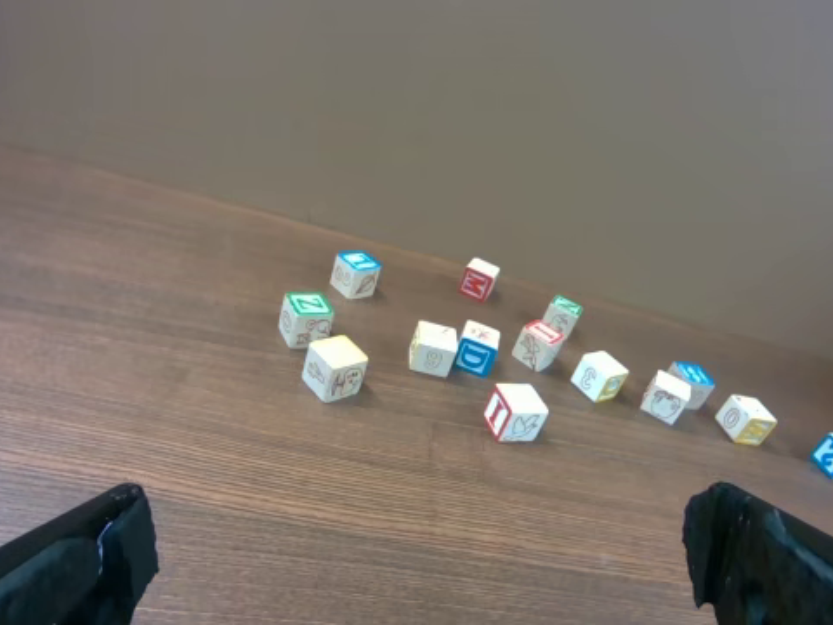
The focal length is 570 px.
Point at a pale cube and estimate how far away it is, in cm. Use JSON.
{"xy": [334, 372], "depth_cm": 36.4}
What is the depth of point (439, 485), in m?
0.342
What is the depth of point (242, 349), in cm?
39.7
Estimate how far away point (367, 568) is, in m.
0.279
